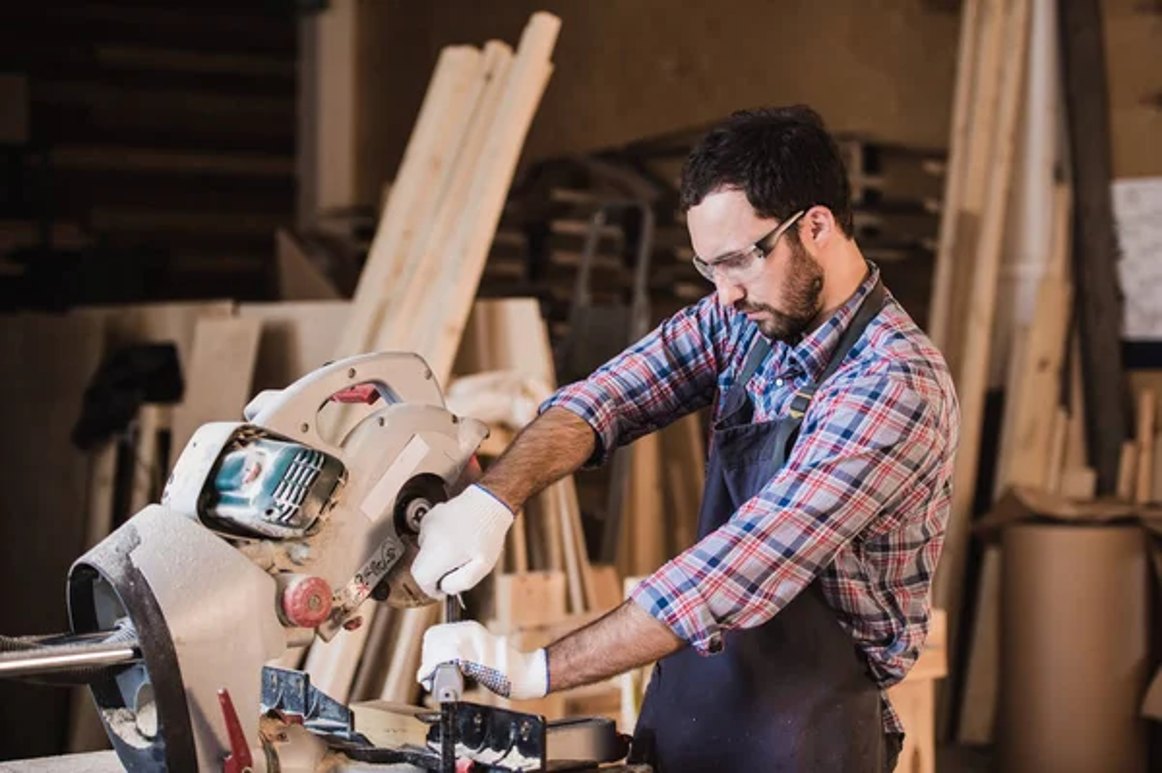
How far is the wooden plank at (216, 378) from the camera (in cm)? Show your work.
Edge pixels: (213, 316), (174, 459)
Real span ≈ 42.7 cm
Span in pixels = √((213 − 174)² + (459 − 316)²) = 148 px
Focal length ≈ 1760 px
Depth = focal length × real span ÷ span in pixels = 1760 × 42.7 ÷ 148 = 507.8 cm
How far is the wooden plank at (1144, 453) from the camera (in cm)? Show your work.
Edge pixels: (1148, 389), (1144, 502)
Real span ≈ 33.4 cm
Span in pixels = √((1148 − 1144)² + (502 − 389)²) = 113 px
Depth = focal length × real span ÷ span in pixels = 1760 × 33.4 ÷ 113 = 520.2 cm
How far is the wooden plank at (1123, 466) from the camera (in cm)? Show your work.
Edge pixels: (1132, 439), (1122, 500)
Real span ≈ 18.1 cm
Span in pixels = √((1132 − 1122)² + (500 − 439)²) = 62 px
Depth = focal length × real span ÷ span in pixels = 1760 × 18.1 ÷ 62 = 513.8 cm
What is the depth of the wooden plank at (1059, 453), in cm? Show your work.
Edge pixels: (1063, 406), (1051, 491)
Real span ≈ 25.8 cm
Span in pixels = √((1063 − 1051)² + (491 − 406)²) = 86 px
Depth = focal length × real span ÷ span in pixels = 1760 × 25.8 ÷ 86 = 528.0 cm
